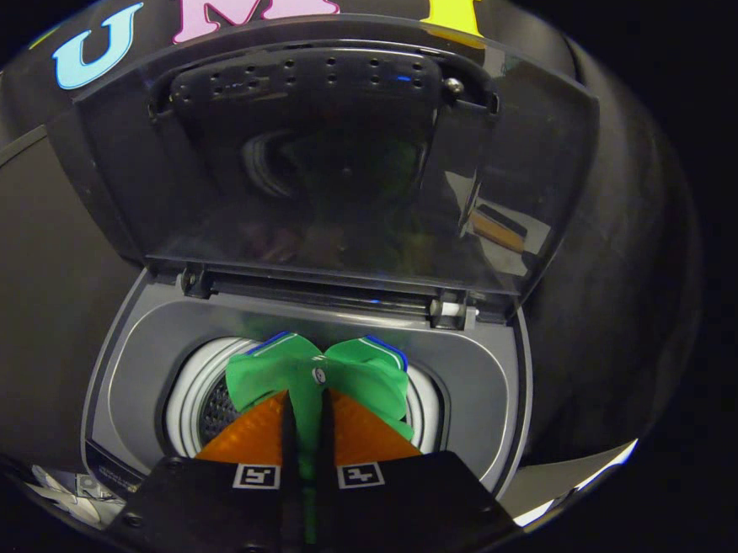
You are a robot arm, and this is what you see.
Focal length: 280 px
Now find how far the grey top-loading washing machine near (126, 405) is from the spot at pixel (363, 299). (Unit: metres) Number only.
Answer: 0.258
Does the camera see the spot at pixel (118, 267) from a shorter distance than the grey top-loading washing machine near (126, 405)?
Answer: no
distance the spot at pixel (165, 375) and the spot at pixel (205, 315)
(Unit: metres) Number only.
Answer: 0.097
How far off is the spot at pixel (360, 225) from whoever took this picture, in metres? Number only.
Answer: 0.180
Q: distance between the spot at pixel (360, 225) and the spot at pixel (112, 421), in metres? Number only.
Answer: 0.284
